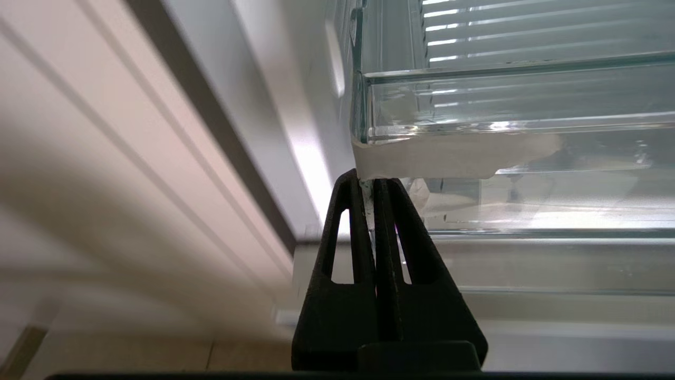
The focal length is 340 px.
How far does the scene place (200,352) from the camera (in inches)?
38.88

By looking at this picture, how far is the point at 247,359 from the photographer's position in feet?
3.158

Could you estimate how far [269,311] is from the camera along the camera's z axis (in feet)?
2.094
